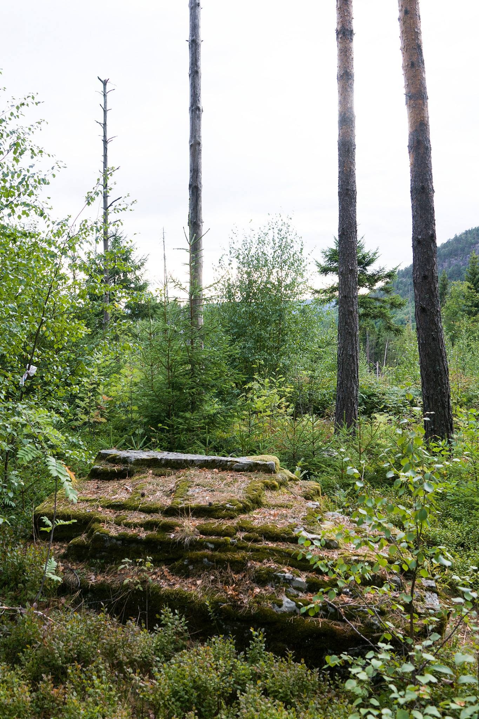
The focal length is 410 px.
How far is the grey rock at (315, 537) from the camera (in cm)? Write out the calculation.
Edge pixels: (293, 531), (338, 546)
Real size ≈ 40.4 cm
Apparent size = √((338 - 293)² + (546 - 531)²) = 47 px
Distance from the camera = focal length · real size / apparent size = 410 · 40.4 / 47 = 352.4 cm
